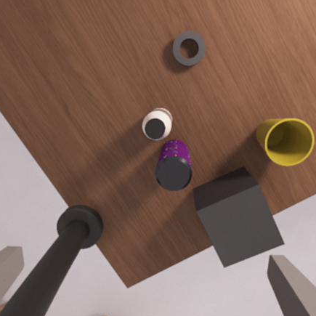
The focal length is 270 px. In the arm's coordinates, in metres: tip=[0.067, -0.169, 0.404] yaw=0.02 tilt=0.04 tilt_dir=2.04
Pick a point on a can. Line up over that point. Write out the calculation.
Can: at (173, 165)
Spot straight below the gripper: (170, 127)
Gap right in the picture ≈ 0.010 m
Gap up in the picture ≈ -0.034 m
Picture right, in the arm's axes = (cos(yaw), sin(yaw)) = (cos(0.02), sin(0.02)) = (1.000, 0.020)
Picture up, in the arm's axes = (-sin(yaw), cos(yaw)) = (-0.020, 1.000)
Move = gap right · picture right + gap up · picture up = 0.010 · (1.000, 0.020) + (-0.034) · (-0.020, 1.000) = (0.011, -0.034) m
New position = tip + move = (0.067, -0.169) + (0.011, -0.034) = (0.078, -0.203) m
Length of the move = √(0.011² + (-0.034)²) = 0.036 m
Lined up before moving (within 0.02 m)? 0.036 ≥ 0.02, so no
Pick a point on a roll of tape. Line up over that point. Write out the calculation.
Roll of tape: at (198, 43)
Spot straight below the gripper: (170, 127)
Gap right in the picture ≈ 0.044 m
Gap up in the picture ≈ 0.146 m
Picture right, in the arm's axes = (cos(yaw), sin(yaw)) = (cos(0.02), sin(0.02)) = (1.000, 0.020)
Picture up, in the arm's axes = (-sin(yaw), cos(yaw)) = (-0.020, 1.000)
Move = gap right · picture right + gap up · picture up = 0.044 · (1.000, 0.020) + 0.146 · (-0.020, 1.000) = (0.041, 0.147) m
New position = tip + move = (0.067, -0.169) + (0.041, 0.147) = (0.108, -0.022) m
Length of the move = √(0.041² + 0.147²) = 0.153 m
Lined up before moving (within 0.02 m)? 0.153 ≥ 0.02, so no
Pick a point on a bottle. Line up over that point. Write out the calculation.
Bottle: at (158, 124)
Spot straight below the gripper: (170, 127)
Gap right in the picture ≈ -0.016 m
Gap up in the picture ≈ 0.020 m
Picture right, in the arm's axes = (cos(yaw), sin(yaw)) = (cos(0.02), sin(0.02)) = (1.000, 0.020)
Picture up, in the arm's axes = (-sin(yaw), cos(yaw)) = (-0.020, 1.000)
Move = gap right · picture right + gap up · picture up = -0.016 · (1.000, 0.020) + 0.020 · (-0.020, 1.000) = (-0.016, 0.020) m
New position = tip + move = (0.067, -0.169) + (-0.016, 0.020) = (0.051, -0.149) m
Length of the move = √((-0.016)² + 0.020²) = 0.026 m
Lined up before moving (within 0.02 m)? 0.026 ≥ 0.02, so no
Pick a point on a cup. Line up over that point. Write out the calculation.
Cup: at (285, 140)
Spot straight below the gripper: (170, 127)
Gap right in the picture ≈ 0.209 m
Gap up in the picture ≈ -0.014 m
Picture right, in the arm's axes = (cos(yaw), sin(yaw)) = (cos(0.02), sin(0.02)) = (1.000, 0.020)
Picture up, in the arm's axes = (-sin(yaw), cos(yaw)) = (-0.020, 1.000)
Move = gap right · picture right + gap up · picture up = 0.209 · (1.000, 0.020) + (-0.014) · (-0.020, 1.000) = (0.209, -0.010) m
New position = tip + move = (0.067, -0.169) + (0.209, -0.010) = (0.276, -0.179) m
Length of the move = √(0.209² + (-0.010)²) = 0.209 m
Lined up before moving (within 0.02 m)? 0.209 ≥ 0.02, so no
